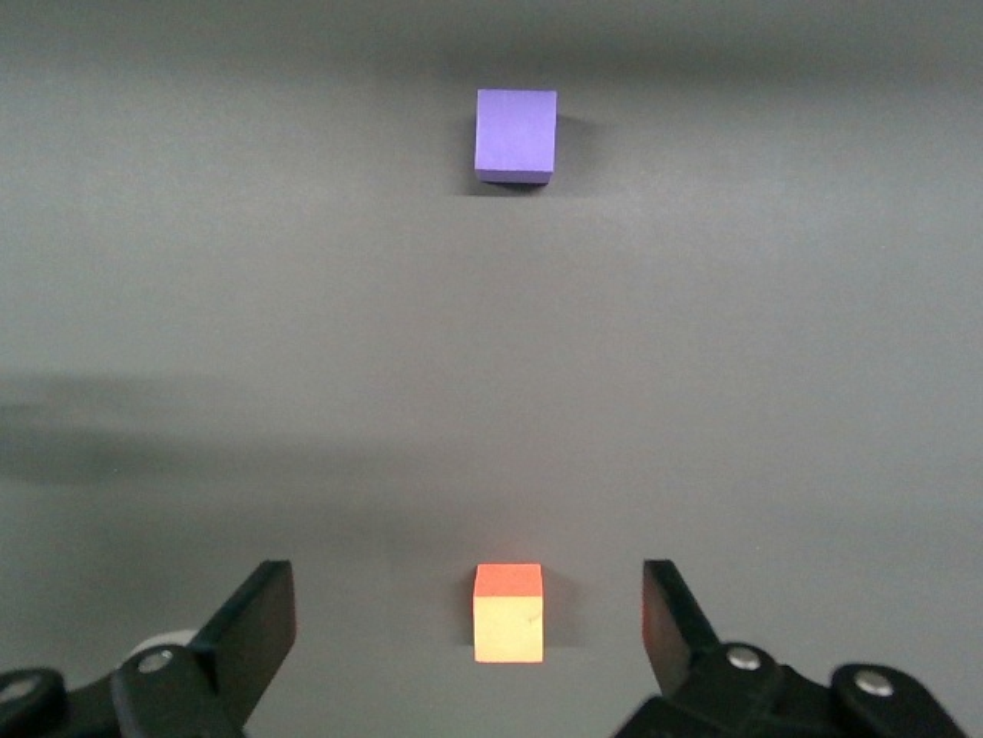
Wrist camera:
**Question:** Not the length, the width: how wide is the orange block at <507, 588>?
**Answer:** ~0.060 metres

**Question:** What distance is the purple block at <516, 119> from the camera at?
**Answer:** ~0.461 metres

